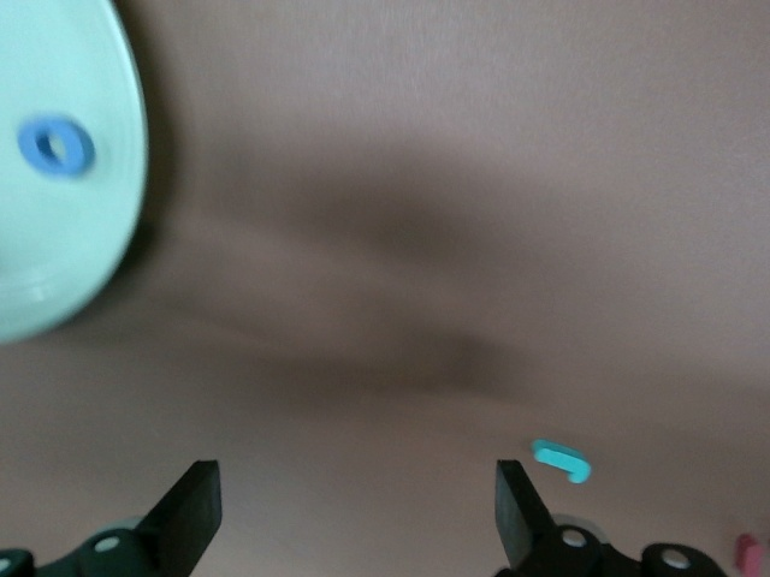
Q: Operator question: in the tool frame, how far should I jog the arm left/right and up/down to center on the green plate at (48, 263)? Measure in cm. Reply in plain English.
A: Aligning the claw with the green plate at (48, 263) in the gripper's own frame takes 13.9 centimetres to the left and 7.2 centimetres up.
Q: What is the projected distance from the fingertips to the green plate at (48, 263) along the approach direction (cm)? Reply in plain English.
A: The forward distance from the fingertips along the gripper's axis to the green plate at (48, 263) is 4.4 centimetres.
